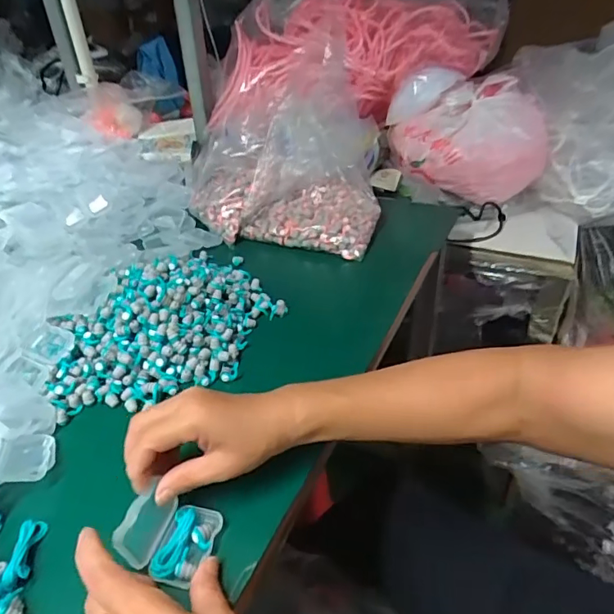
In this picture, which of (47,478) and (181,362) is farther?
(181,362)

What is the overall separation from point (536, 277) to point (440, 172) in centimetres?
23.3

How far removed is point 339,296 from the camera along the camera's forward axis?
844 millimetres

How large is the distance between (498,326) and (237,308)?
0.549m

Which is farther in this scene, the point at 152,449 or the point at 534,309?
the point at 534,309

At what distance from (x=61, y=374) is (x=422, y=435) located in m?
0.343

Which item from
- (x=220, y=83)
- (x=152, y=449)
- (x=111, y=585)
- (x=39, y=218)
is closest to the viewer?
(x=111, y=585)

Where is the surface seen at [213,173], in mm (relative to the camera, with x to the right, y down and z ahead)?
(-147, -209, 777)

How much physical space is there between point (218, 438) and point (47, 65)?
1.096m

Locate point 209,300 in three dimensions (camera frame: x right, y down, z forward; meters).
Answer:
(-0.107, -0.007, 0.541)

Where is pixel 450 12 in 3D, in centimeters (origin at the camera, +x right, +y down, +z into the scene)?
(26.5, -54.4, 93.6)

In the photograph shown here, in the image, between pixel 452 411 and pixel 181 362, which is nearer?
pixel 452 411

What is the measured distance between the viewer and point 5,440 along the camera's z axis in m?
0.406

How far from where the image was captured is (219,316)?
0.541 m

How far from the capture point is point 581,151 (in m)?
0.883

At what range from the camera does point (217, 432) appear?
13.55 inches

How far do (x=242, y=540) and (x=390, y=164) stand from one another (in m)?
0.751

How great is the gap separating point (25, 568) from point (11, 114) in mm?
851

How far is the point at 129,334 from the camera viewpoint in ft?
1.644

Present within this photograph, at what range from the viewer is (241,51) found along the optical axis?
84.2 centimetres

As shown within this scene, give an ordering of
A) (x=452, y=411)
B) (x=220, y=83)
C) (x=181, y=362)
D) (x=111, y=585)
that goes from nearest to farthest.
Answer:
(x=111, y=585)
(x=452, y=411)
(x=181, y=362)
(x=220, y=83)

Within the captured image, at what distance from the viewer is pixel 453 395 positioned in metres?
0.383

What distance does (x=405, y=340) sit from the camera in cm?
88.9
